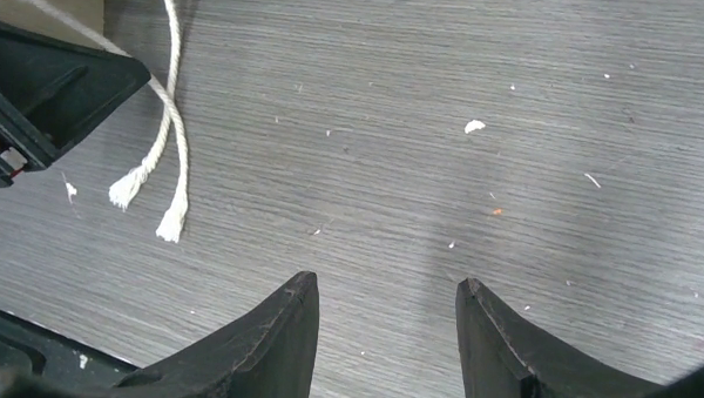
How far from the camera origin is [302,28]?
1.003ft

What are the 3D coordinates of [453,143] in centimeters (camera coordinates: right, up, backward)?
(5.4, 2.9, -26.6)

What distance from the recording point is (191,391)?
0.07 m

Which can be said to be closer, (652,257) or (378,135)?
(652,257)

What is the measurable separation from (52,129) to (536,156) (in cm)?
23.9

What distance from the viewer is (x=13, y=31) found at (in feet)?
0.81

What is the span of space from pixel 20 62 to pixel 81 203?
5.20 inches

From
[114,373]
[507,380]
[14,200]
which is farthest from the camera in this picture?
[14,200]

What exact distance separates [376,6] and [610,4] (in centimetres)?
12.2

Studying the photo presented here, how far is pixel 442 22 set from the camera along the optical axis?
273 mm

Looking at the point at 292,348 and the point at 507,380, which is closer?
the point at 507,380

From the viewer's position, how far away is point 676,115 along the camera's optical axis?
0.23m

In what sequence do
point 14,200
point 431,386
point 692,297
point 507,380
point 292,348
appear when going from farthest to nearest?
1. point 14,200
2. point 431,386
3. point 692,297
4. point 292,348
5. point 507,380

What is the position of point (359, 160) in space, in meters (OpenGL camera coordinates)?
(0.005, 0.021, -0.286)

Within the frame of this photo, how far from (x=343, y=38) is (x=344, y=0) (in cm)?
2.1

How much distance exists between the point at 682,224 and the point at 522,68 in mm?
107

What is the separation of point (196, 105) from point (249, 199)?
0.235 ft

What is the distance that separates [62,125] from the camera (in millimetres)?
266

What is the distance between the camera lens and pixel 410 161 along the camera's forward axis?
275 millimetres

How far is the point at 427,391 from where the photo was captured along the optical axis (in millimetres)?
262

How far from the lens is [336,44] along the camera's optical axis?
0.30 metres

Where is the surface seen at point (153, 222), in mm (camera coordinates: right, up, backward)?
(-127, -16, -339)

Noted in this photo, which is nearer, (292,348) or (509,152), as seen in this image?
(292,348)
